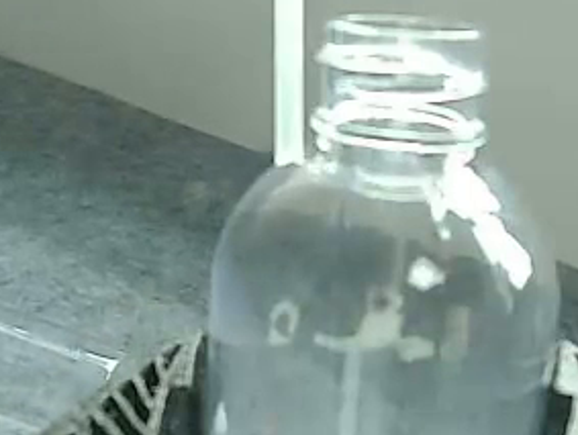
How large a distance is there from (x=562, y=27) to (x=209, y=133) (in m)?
0.215

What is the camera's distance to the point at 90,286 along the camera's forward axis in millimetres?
389

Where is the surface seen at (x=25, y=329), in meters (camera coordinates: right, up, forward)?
(-0.101, -0.043, 0.358)

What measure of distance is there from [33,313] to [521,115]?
0.250 m

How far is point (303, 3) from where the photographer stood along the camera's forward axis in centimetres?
49.0

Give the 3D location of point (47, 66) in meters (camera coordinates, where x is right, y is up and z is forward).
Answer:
(-0.154, 0.097, 0.592)

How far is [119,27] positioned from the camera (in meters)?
0.555

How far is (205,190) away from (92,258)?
0.293 ft

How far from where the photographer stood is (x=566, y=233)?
46.5 cm

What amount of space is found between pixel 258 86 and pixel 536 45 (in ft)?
0.524

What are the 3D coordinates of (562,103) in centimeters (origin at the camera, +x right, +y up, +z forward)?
(13.3, 5.6, 44.4)

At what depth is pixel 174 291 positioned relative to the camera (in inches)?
15.59

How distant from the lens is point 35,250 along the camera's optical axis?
1.344 ft

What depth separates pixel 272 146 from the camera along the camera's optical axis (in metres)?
0.531

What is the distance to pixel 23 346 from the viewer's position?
0.348 meters

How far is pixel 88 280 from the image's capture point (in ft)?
1.291
